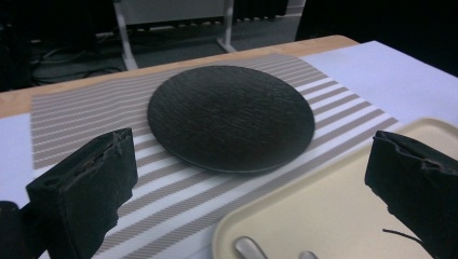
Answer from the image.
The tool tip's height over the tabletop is 0.123 m.
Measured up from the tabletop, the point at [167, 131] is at 0.017 m.
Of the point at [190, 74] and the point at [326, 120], the point at [326, 120] is lower.
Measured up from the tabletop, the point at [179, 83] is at 0.019 m.
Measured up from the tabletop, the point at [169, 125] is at 0.015 m.
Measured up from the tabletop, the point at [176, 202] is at 0.000 m.
